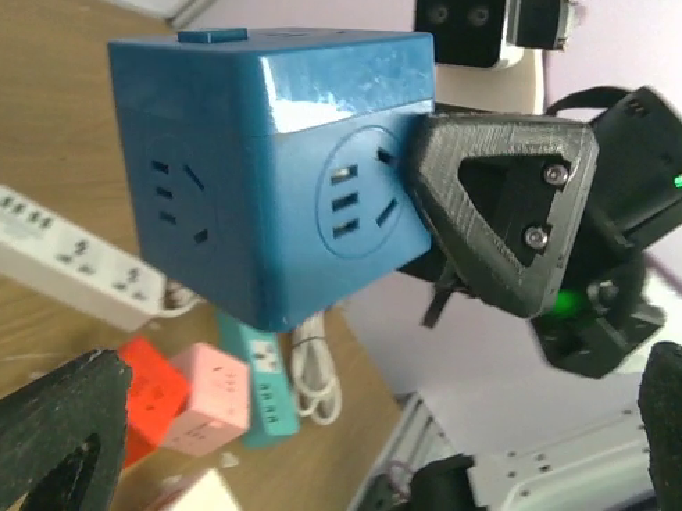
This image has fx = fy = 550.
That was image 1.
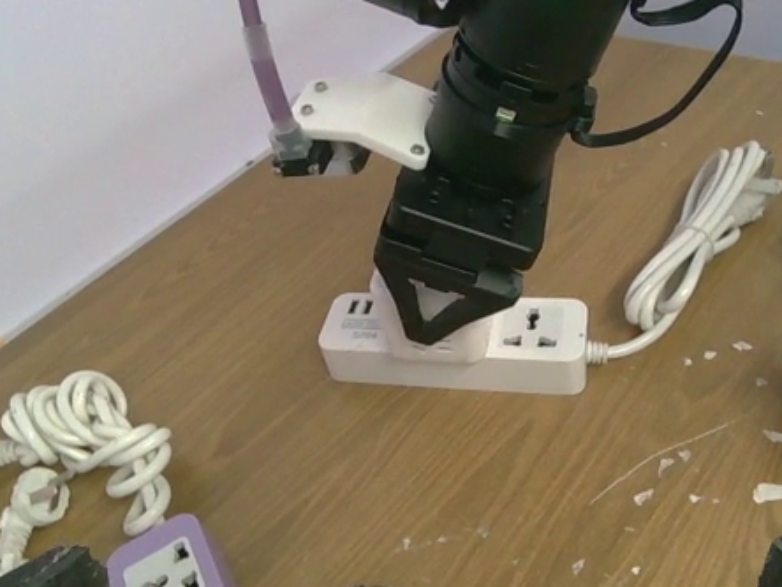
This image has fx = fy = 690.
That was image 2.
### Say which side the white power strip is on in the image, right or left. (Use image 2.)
right

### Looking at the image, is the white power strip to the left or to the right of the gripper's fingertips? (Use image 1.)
left

